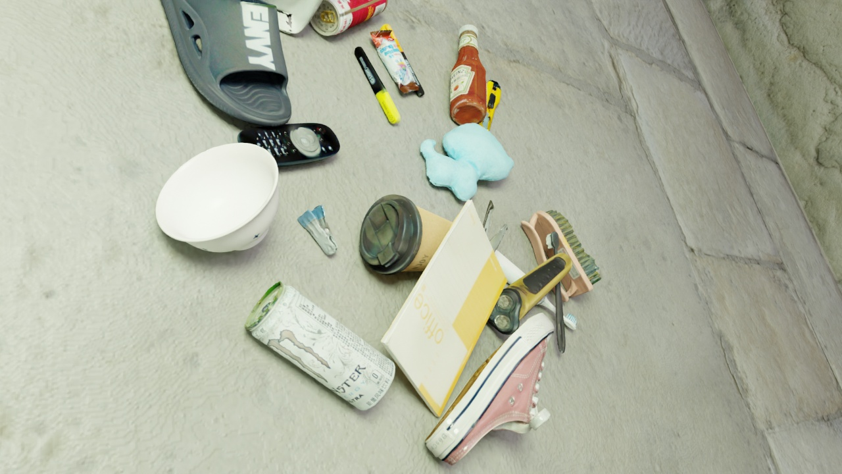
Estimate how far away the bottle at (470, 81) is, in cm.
99.1
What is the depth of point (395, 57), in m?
0.881
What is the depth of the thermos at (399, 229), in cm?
72.4
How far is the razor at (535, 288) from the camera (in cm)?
82.7
